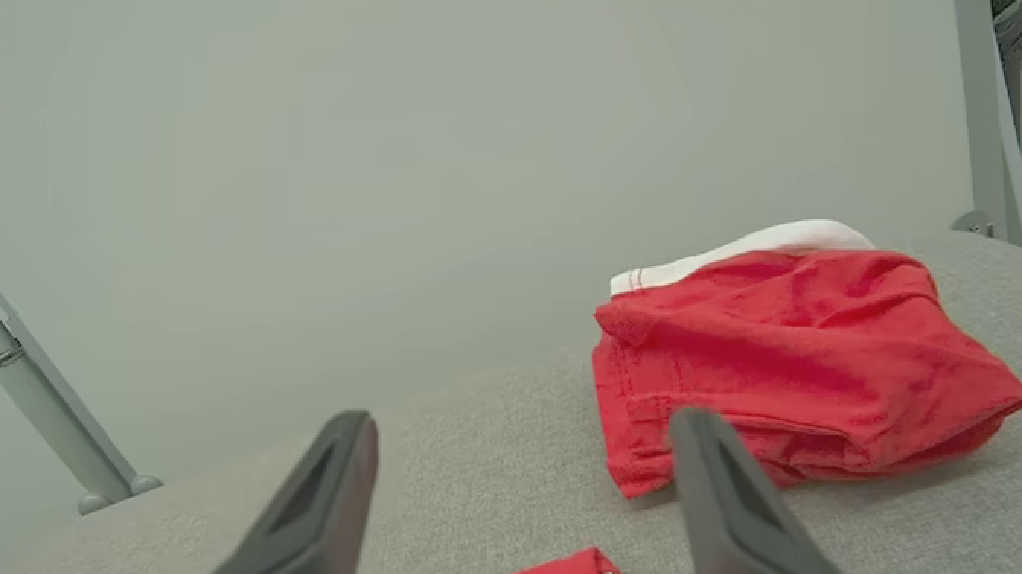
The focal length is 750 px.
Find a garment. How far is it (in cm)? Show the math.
Position in the image: (798, 338)
Endpoints: (594, 376), (970, 339)
Span in pixels = √((970 − 594)² + (376 − 339)²) = 378 px
Actual span ≈ 14.6 cm
Distance from the camera = focal length × actual span / span in pixels = 750 × 14.6 / 378 = 29.0 cm
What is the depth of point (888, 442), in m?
0.249
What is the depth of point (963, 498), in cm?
25.4
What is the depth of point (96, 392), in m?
0.807
